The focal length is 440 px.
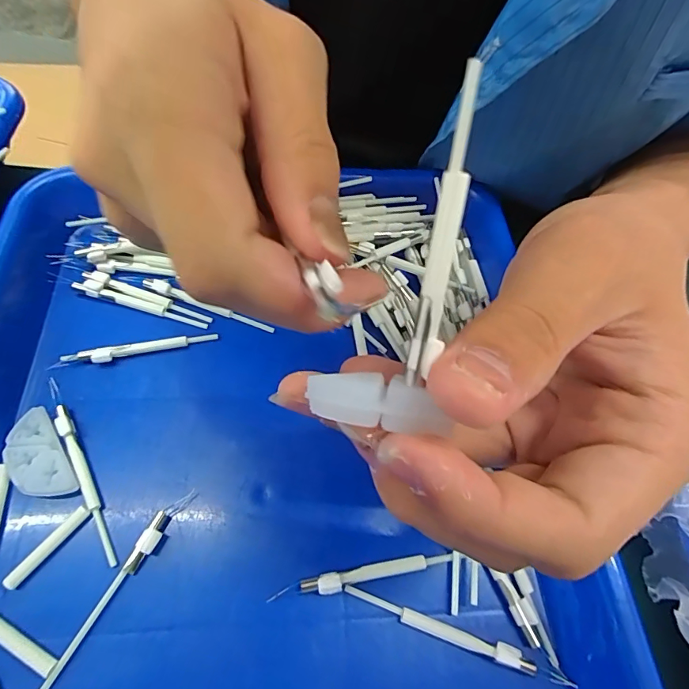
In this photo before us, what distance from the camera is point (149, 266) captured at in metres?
0.221

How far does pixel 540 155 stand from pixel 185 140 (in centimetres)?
18.1

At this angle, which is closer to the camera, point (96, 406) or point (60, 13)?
point (96, 406)

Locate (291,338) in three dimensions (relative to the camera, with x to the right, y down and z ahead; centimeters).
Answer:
(-2.6, -0.3, 21.0)

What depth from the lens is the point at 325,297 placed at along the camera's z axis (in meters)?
0.095

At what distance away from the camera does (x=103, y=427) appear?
188 mm

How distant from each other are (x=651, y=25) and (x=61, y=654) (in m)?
0.297

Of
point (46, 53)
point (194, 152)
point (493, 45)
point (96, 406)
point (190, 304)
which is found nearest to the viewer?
point (194, 152)

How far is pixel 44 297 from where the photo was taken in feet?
0.692

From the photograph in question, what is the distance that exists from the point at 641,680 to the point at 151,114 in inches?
8.17

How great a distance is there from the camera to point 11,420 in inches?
7.14

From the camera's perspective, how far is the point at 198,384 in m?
0.202

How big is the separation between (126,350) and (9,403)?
5.1 centimetres

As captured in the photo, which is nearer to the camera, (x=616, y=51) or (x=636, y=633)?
(x=636, y=633)

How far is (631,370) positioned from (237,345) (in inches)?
6.17

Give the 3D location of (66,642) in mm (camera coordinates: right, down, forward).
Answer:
(-96, 103, 148)

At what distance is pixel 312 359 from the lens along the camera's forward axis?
205 millimetres

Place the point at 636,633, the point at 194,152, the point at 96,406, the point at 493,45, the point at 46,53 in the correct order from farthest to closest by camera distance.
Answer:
the point at 46,53
the point at 96,406
the point at 493,45
the point at 636,633
the point at 194,152

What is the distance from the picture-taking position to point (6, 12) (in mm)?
1485

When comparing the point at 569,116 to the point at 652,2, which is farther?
the point at 569,116

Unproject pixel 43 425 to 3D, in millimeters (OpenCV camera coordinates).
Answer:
(-124, 34, 176)

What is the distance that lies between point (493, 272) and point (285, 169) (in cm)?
15.0

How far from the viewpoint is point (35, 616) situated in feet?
0.497
